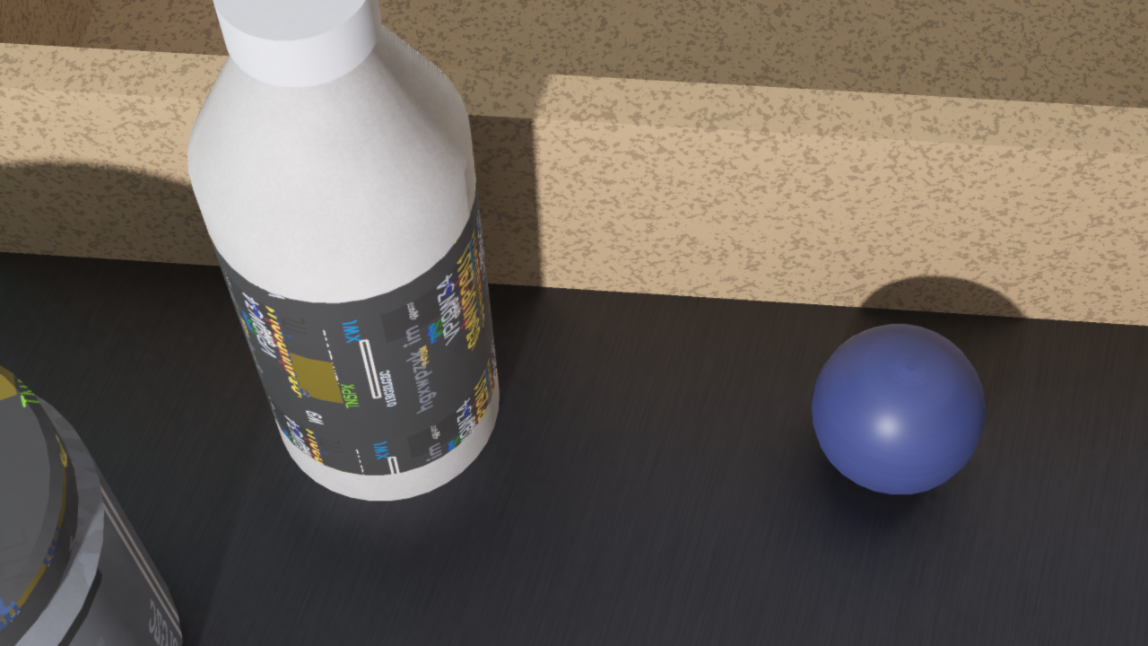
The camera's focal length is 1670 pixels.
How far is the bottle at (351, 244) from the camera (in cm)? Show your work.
Physical span ≈ 5.7 cm
Edge pixels: (218, 259), (481, 230)
Span in pixels = √((481 − 218)² + (259 − 230)²) = 265 px
Distance from the camera = focal length × physical span / span in pixels = 1670 × 5.7 / 265 = 35.9 cm
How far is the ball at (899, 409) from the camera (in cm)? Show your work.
Physical span ≈ 4.2 cm
Edge pixels: (812, 409), (985, 409)
Span in pixels = 985 − 812 = 173 px
Distance from the camera = focal length × physical span / span in pixels = 1670 × 4.2 / 173 = 40.5 cm
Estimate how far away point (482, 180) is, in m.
0.424
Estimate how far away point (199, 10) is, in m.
0.516
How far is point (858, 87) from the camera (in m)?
0.496
